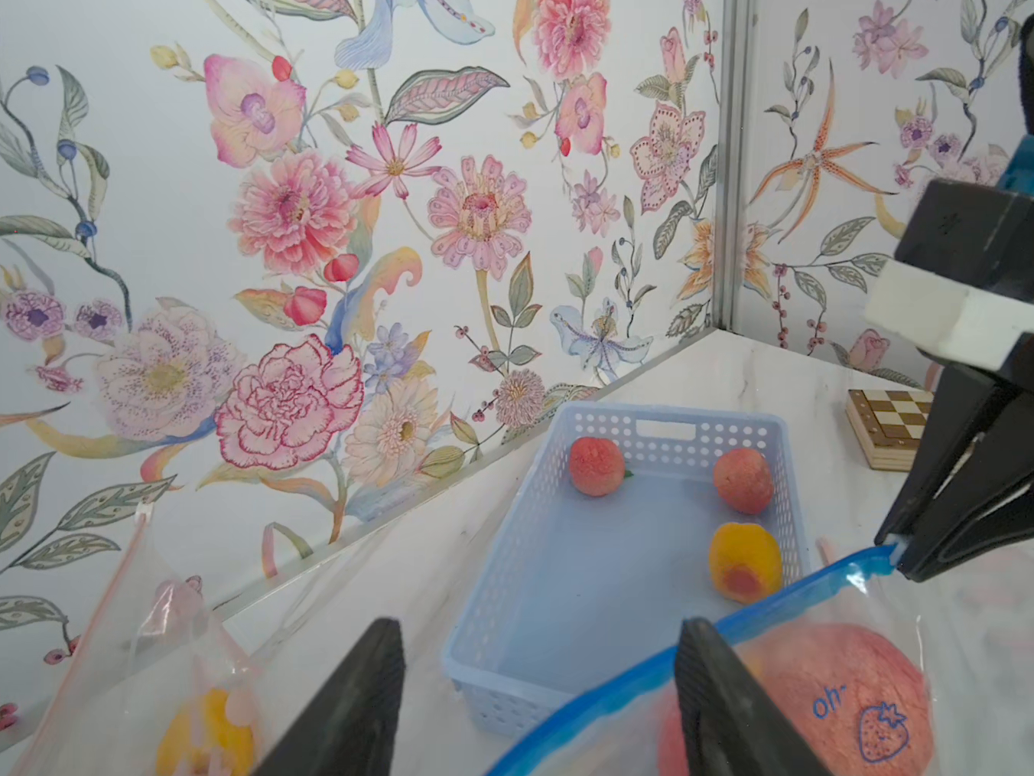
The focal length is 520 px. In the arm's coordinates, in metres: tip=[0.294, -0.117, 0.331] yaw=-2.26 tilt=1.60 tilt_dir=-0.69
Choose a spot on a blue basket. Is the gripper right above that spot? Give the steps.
Blue basket: pixel (595, 578)
Where the gripper would land: below the picture
Error right in the picture: about 0.011 m
Error up in the picture: about 0.303 m
Picture right, in the arm's axes = (cos(yaw), sin(yaw)) = (cos(-2.26), sin(-2.26)) = (-0.636, -0.772)
Picture up, in the arm's axes = (-sin(yaw), cos(yaw)) = (0.772, -0.636)
Move = error right * picture right + error up * picture up = 0.011 * (-0.636, -0.772) + 0.303 * (0.772, -0.636) = (0.227, -0.201) m
New position = tip + move = (0.294, -0.117) + (0.227, -0.201) = (0.521, -0.318) m
Distance to move = sqrt(0.227^2 + (-0.201)^2) = 0.303 m
Lined up (within 0.02 m)? 0.303 >= 0.02, so no
